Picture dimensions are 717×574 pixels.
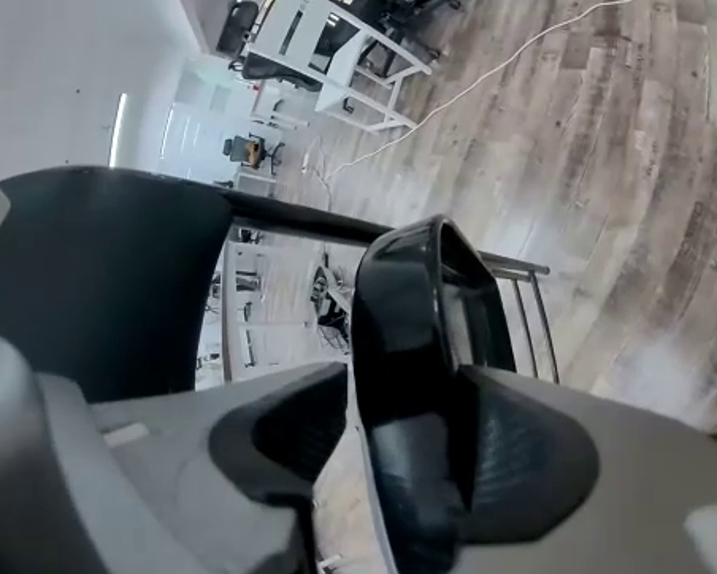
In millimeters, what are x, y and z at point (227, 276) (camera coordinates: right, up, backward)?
(-702, 40, -1251)

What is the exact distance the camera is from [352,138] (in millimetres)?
1681

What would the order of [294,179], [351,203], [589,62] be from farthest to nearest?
[294,179] > [351,203] > [589,62]

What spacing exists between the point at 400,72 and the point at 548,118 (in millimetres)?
988

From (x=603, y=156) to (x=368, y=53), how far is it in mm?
1956

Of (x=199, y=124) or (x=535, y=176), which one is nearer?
(x=535, y=176)

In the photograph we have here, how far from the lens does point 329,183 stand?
6.620 feet

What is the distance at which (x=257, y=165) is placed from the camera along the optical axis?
14.019 feet

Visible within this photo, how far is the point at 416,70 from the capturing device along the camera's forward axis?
96.9 cm

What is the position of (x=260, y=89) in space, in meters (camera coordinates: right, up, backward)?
(-1.343, 2.394, -2.375)

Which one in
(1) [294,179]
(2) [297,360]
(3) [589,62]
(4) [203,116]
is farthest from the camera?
(4) [203,116]

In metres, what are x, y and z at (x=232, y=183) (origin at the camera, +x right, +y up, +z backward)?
(-2.458, 1.872, -4.144)

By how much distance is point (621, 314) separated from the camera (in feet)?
1.33

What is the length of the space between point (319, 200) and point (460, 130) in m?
1.60

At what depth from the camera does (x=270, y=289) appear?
3.96m

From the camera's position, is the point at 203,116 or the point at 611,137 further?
the point at 203,116

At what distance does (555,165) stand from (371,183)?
3.550ft

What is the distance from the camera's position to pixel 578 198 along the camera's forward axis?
0.48 m

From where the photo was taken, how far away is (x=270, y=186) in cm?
433.9

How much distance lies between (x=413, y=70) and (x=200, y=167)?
4.84 metres

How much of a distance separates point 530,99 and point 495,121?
0.521ft

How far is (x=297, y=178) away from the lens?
9.662 ft
